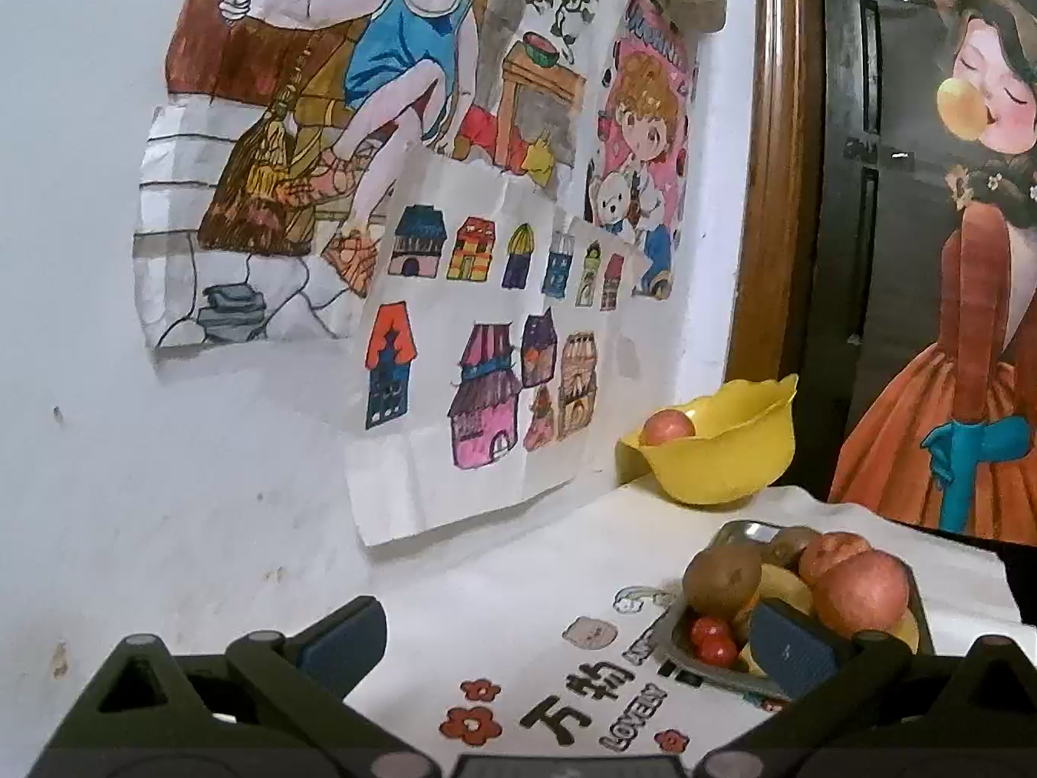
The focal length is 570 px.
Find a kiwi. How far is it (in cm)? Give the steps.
Position in the image: (722, 577)
Opposite edges: (721, 545), (721, 618)
Span in the image = 618 - 545 = 73 px
Real span ≈ 4.9 cm
Distance from the camera = focal length * real span / span in the image = 570 * 4.9 / 73 = 38.3 cm
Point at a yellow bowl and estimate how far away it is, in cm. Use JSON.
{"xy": [739, 449], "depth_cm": 57.2}
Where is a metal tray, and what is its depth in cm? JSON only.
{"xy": [671, 636], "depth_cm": 35.5}
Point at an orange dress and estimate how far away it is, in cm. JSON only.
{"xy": [969, 380], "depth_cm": 84.9}
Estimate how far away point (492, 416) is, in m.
0.446
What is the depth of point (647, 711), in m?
0.297
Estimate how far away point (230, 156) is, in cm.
21.1
